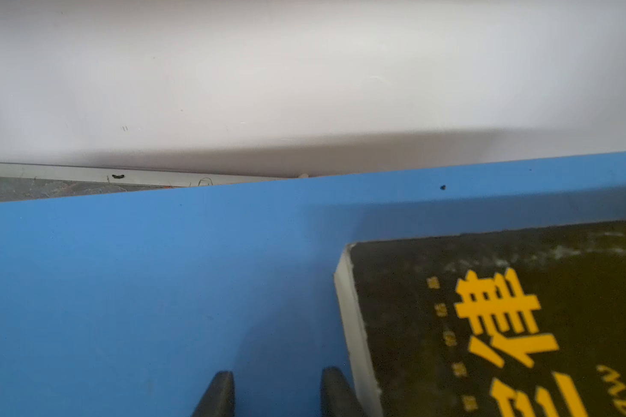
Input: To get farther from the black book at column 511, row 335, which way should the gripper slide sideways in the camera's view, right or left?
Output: Left.
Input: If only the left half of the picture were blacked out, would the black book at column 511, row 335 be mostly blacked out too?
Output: No.
